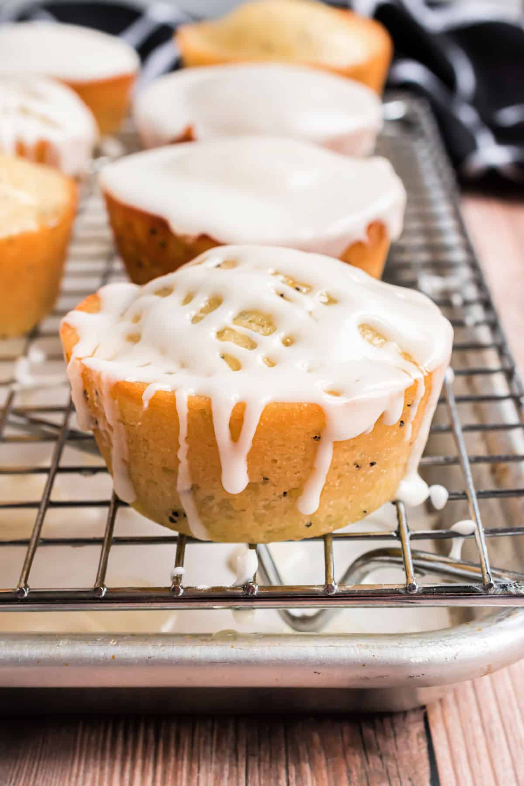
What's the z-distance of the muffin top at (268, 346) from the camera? Its depth is about 9.8 inches.
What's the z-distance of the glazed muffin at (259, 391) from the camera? Its depth is about 9.4 inches.
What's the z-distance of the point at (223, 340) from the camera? Its depth is about 10.0 inches.
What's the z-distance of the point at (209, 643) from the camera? Its depth is about 9.1 inches.
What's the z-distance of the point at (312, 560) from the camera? Its depth is about 10.9 inches.
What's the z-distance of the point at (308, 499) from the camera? Its depth is about 9.8 inches.
